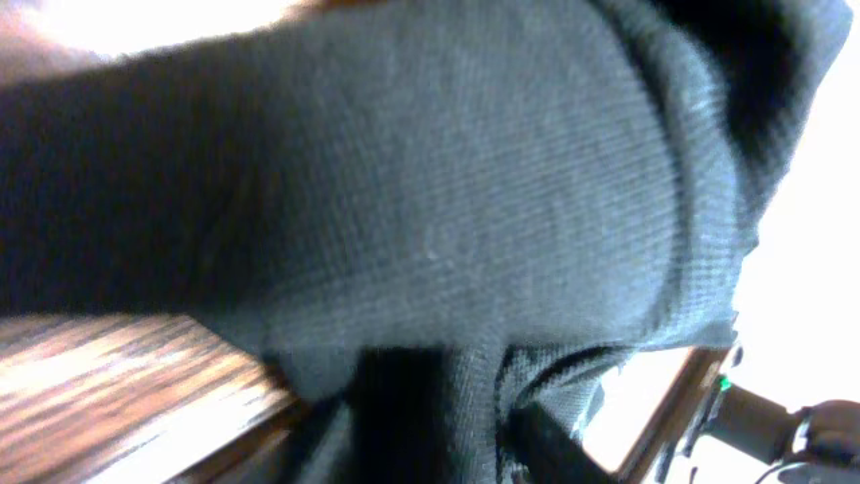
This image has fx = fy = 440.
Prompt: What's the distance between the gripper's fingertips and the dark fabric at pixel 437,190 (inches)? Return JSON.
Response: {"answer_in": 2}

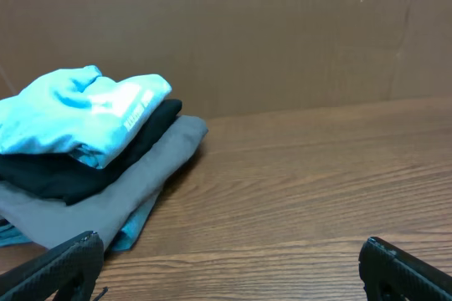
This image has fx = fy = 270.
Prompt: What's the distance between the gripper's fingertips and the dark fabric at pixel 49,175 (inches)? Return JSON.
Response: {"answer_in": 11}

